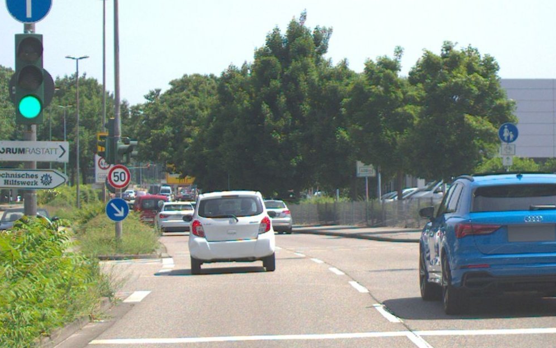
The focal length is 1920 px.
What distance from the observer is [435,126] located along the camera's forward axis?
6716 centimetres

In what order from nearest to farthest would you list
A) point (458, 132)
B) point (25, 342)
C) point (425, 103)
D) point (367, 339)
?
point (25, 342)
point (367, 339)
point (458, 132)
point (425, 103)

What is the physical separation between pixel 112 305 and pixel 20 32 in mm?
3880

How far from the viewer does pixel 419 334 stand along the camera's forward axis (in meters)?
19.1

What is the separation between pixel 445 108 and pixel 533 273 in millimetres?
47644

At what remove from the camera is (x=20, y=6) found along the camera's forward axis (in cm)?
2398

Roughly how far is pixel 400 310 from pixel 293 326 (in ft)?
8.35

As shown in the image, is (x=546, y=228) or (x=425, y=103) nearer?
(x=546, y=228)

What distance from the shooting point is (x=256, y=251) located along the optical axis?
114ft

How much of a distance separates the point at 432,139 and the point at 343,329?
1902 inches

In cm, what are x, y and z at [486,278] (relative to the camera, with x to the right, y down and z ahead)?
(229, 114, 2108)

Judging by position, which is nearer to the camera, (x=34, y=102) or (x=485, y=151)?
(x=34, y=102)

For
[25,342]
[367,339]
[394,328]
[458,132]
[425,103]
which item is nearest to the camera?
[25,342]

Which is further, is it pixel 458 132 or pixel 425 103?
pixel 425 103

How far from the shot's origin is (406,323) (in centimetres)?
2063

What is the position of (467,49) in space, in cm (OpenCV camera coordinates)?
(668, -437, 6777)

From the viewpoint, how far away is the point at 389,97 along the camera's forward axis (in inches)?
3138

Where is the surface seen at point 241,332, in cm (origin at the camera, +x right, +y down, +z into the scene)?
(-38, 165, 2008)

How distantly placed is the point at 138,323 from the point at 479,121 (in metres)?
47.6

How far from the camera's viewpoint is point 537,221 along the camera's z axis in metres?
21.1

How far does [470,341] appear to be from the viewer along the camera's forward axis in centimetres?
1818

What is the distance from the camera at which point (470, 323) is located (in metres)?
20.4

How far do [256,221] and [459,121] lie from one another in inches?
1367
